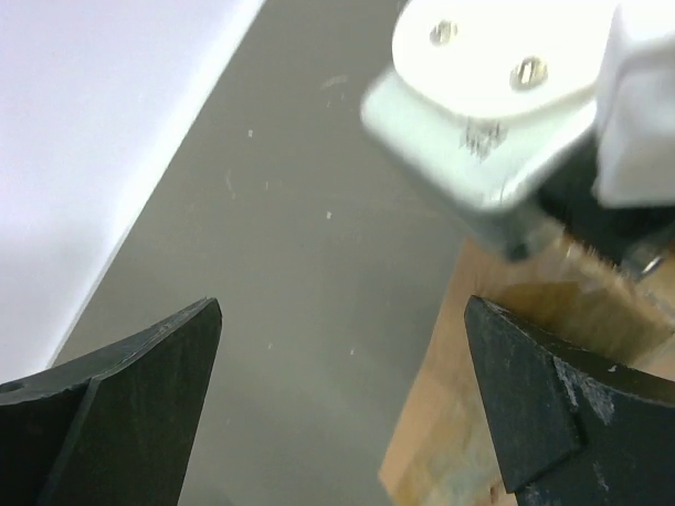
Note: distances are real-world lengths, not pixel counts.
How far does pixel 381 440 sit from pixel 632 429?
40.0 centimetres

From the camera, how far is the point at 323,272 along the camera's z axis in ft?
1.651

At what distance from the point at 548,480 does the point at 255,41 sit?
690 millimetres

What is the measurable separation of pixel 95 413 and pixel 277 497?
45.8cm

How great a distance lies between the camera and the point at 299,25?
24.09 inches

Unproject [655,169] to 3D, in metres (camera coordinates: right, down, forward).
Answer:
(0.045, -0.012, 0.060)

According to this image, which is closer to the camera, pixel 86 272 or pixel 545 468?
pixel 545 468

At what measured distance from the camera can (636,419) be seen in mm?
62

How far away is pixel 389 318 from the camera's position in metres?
0.454

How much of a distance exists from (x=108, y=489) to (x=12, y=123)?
0.610m

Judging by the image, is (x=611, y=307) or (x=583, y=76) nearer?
(x=583, y=76)

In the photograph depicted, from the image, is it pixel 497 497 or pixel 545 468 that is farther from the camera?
pixel 497 497

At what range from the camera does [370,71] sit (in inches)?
20.86

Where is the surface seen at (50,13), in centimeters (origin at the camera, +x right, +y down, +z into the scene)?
(-34.0, -28.3, 50.6)

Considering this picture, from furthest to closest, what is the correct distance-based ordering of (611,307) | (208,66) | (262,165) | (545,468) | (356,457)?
(208,66) > (262,165) > (356,457) > (611,307) > (545,468)

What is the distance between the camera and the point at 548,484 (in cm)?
9.0

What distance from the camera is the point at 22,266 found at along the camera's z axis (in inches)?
24.40

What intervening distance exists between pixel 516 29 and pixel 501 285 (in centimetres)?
9.1

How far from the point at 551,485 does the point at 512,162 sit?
69mm

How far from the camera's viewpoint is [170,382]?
0.108 meters

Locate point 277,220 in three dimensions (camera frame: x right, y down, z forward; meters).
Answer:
(-0.076, -0.042, 0.551)

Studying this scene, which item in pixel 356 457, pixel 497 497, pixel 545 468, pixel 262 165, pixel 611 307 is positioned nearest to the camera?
pixel 545 468

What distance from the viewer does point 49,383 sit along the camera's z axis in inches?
3.03
